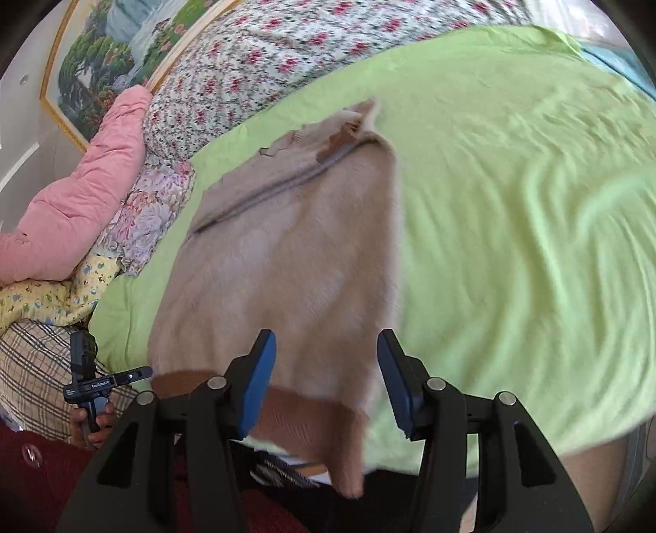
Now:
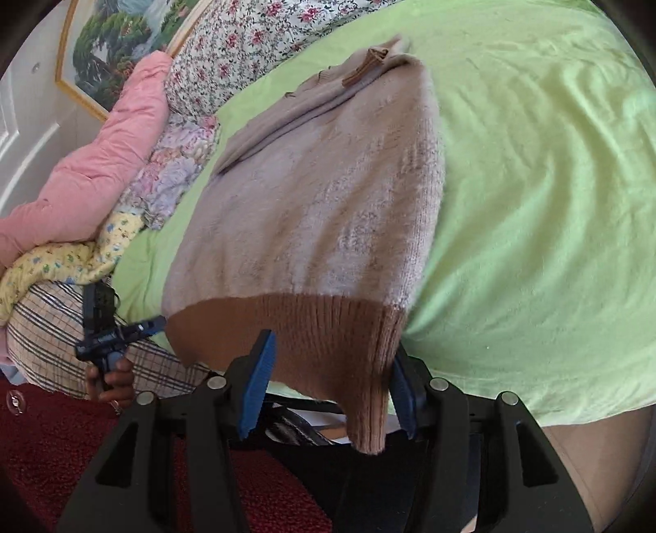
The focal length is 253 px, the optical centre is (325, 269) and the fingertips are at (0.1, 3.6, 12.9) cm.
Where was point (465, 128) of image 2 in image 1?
[425, 248]
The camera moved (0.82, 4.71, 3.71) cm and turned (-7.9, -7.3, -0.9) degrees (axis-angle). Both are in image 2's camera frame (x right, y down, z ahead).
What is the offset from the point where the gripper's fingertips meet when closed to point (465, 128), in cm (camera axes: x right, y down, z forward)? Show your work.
Match in image 1: (425, 248)
Lens distortion: too large to triangulate
Depth ≈ 11.2 cm
Right of the camera ≈ 8.1 cm
Down from the camera ≈ -8.1 cm
Offset = (right, down, depth) - fingertips = (8.1, -8.1, 11.2) - (0.1, 3.6, 12.9) = (8.0, -11.7, -1.7) cm
Is that point where the fingertips would close? no
